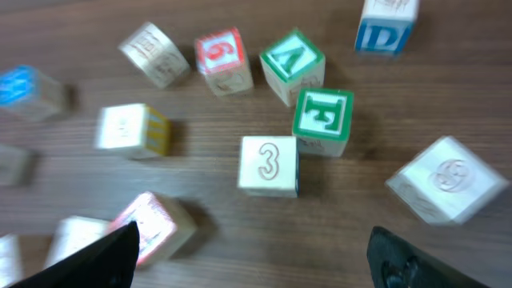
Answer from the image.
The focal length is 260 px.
In the photo, the pale cube at 222,60 is found to the left of the gripper.
The blue-edged cube at 388,18 lies roughly 15 centimeters from the fingertips.
The gap between the jaw tips and the green-faced cube at 322,120 is about 8 centimeters.
